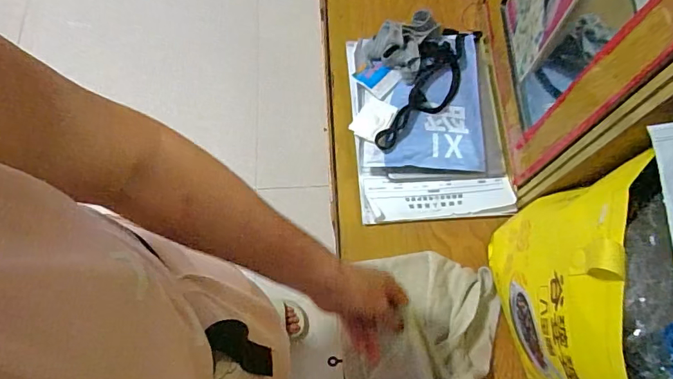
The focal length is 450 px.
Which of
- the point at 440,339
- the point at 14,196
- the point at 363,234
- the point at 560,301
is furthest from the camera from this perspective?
the point at 363,234

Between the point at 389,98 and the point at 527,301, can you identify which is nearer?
the point at 527,301

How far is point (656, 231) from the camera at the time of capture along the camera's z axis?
1.144 ft

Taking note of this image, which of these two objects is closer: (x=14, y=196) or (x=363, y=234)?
(x=14, y=196)

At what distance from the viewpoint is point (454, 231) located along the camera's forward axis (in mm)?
611

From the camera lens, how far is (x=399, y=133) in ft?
2.06

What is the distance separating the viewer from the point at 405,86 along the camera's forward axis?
0.66 m

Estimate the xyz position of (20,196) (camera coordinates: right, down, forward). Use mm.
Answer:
(-136, 3, 193)

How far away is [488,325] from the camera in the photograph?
568mm

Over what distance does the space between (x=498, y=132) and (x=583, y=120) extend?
226mm

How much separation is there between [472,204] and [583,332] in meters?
0.26

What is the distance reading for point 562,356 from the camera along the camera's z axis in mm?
402

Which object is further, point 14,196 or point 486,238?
point 486,238

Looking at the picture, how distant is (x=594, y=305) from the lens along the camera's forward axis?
36.3cm

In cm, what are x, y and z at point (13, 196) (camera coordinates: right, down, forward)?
(-13.6, 0.3, 18.9)

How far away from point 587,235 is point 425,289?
239mm

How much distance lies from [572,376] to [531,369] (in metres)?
0.13

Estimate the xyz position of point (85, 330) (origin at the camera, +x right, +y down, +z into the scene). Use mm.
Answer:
(-114, 64, 204)

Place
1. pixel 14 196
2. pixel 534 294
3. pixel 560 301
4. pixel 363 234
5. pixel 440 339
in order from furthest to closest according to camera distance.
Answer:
pixel 363 234, pixel 440 339, pixel 534 294, pixel 560 301, pixel 14 196

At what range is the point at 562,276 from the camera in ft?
1.35

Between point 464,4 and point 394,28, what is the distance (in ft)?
0.48

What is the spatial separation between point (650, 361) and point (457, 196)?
0.31 meters

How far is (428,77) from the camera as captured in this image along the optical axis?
65.0 centimetres
